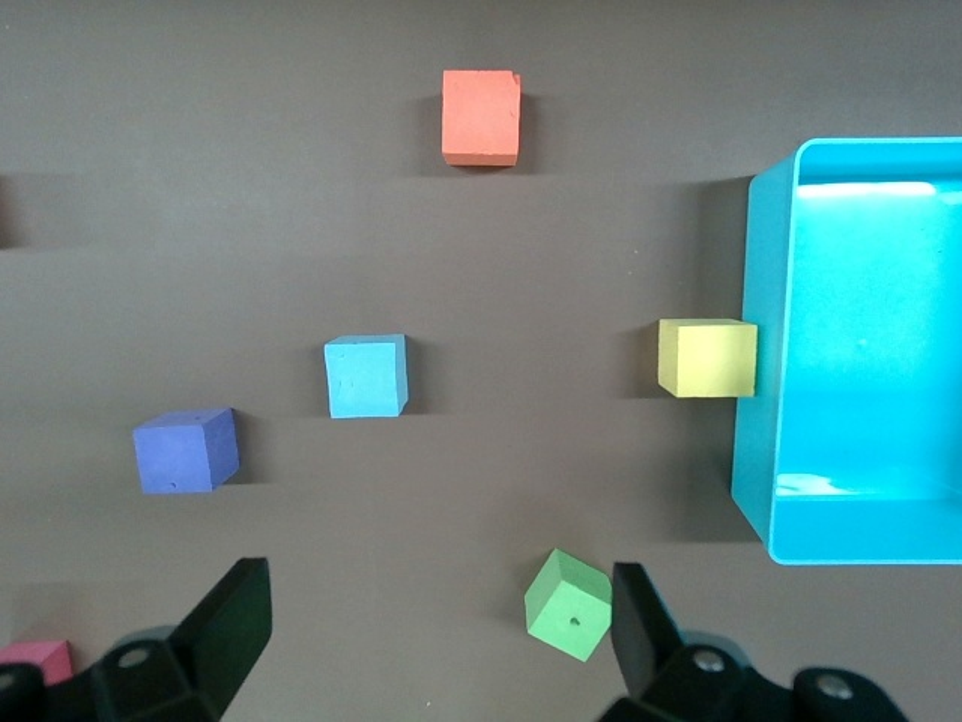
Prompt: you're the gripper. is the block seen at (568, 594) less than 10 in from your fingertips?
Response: no

